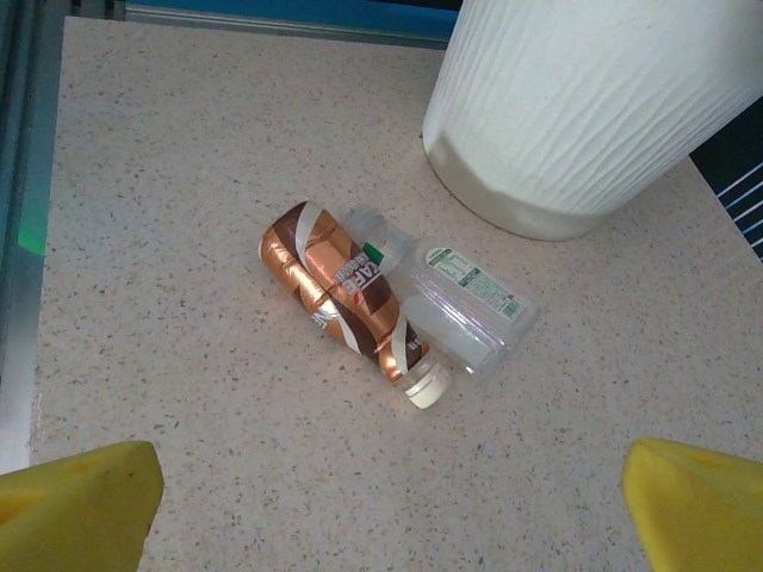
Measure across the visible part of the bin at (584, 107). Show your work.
Real size ≈ 25.2 cm
Edge pixels: (423, 120), (732, 120)
Size in pixels = 732 - 423 = 309 px
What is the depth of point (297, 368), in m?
0.33
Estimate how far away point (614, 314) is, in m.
0.43
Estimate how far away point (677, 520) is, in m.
0.08
